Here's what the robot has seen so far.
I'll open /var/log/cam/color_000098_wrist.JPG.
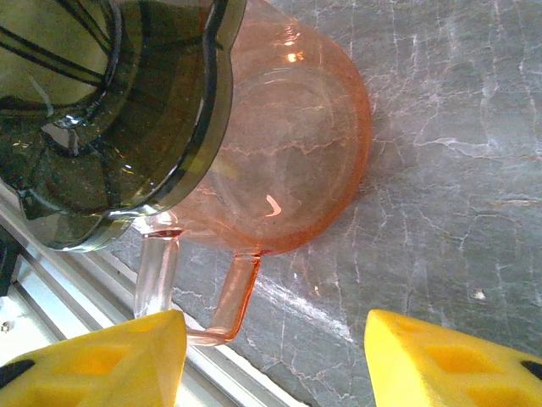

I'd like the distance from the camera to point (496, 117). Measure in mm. 116
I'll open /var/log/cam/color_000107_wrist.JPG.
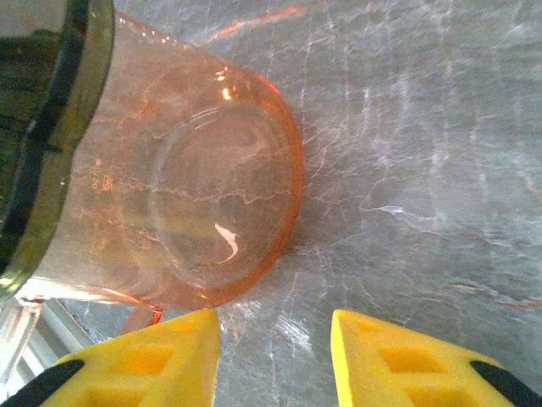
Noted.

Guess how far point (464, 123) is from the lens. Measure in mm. 106
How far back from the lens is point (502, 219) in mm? 97
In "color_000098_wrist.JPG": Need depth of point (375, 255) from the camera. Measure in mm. 134
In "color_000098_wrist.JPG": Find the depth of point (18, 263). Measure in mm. 298
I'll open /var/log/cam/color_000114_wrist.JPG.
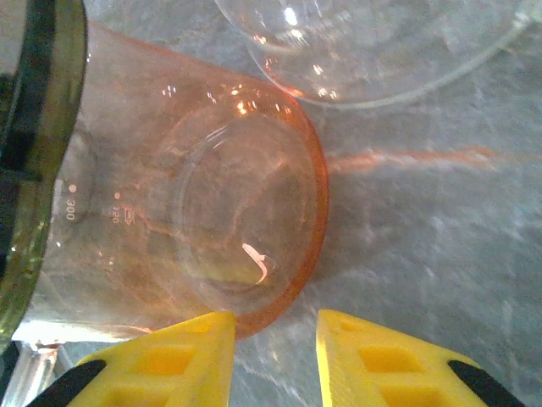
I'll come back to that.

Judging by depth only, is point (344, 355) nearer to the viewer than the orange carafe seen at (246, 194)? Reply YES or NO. YES
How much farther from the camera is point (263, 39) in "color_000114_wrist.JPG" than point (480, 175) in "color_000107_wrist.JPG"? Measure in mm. 49
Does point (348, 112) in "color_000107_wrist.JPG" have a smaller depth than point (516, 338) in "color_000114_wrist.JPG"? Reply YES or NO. NO
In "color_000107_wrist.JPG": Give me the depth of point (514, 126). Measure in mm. 99
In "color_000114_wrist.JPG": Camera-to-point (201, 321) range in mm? 82
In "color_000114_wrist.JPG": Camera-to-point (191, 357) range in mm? 67
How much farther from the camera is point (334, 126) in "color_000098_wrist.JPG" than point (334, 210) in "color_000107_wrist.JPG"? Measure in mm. 22
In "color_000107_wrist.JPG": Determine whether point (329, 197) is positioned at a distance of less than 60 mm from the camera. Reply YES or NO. NO
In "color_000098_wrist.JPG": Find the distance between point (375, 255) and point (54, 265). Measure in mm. 256
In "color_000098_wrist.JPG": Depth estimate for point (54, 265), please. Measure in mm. 265
